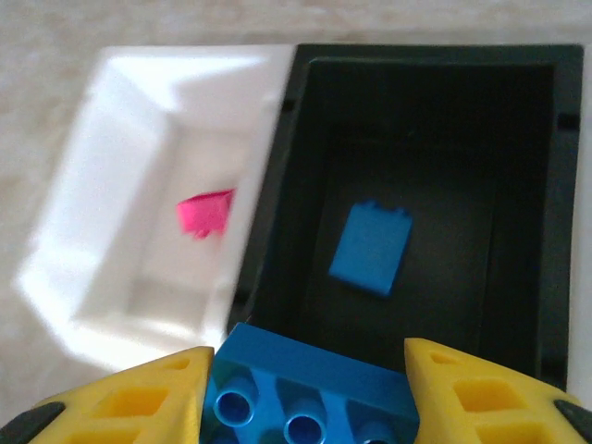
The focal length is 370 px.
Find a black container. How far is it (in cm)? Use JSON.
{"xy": [459, 136], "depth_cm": 20.2}
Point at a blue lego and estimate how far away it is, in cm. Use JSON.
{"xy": [278, 388], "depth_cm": 7.9}
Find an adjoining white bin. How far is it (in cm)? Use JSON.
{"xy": [176, 122], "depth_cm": 26.0}
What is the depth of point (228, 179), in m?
0.26
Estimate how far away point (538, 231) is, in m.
0.13
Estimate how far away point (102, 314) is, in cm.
22.8
